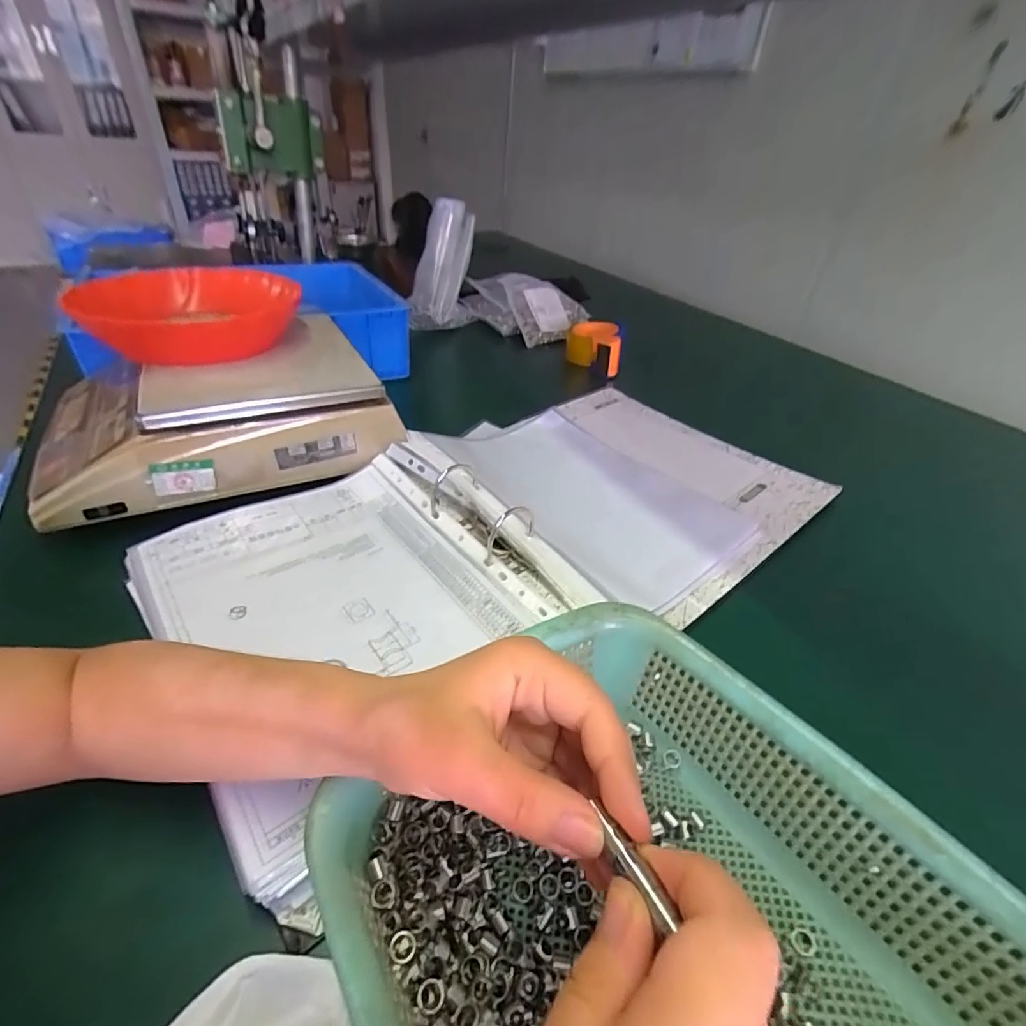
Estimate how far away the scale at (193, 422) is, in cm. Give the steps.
Edges: (28, 493), (383, 386)
Real span ≈ 38.4 cm
Span in the image = sqrt((383 - 28)^2 + (493 - 386)^2) = 371 px
Focal length ≈ 510 px
Depth = focal length * real span / span in the image = 510 * 38.4 / 371 = 52.8 cm
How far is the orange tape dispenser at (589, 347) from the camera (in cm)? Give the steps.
Edges: (608, 322), (608, 379)
Real span ≈ 10.0 cm
Span in the image = 379 - 322 = 57 px
Depth = focal length * real span / span in the image = 510 * 10.0 / 57 = 89.5 cm
